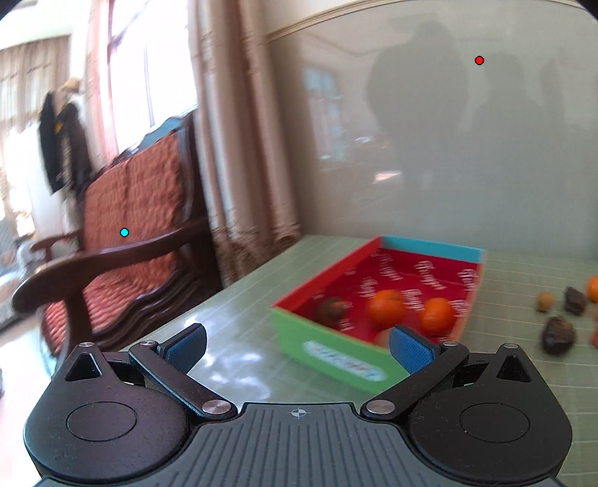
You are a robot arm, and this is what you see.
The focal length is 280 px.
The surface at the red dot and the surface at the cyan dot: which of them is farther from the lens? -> surface at the cyan dot
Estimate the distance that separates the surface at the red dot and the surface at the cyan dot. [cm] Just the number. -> 133.4
